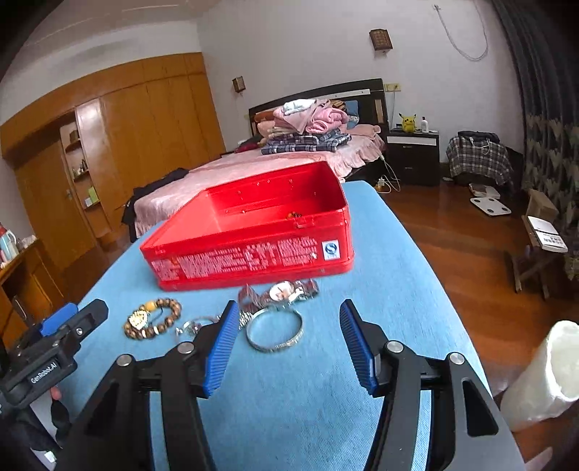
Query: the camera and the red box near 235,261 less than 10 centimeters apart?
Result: No.
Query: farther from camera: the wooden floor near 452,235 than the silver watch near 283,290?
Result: Yes.
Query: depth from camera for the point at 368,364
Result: About 6.7 centimeters.
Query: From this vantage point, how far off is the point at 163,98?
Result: About 243.9 centimeters.
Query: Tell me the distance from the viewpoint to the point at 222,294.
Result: About 23.3 centimeters.
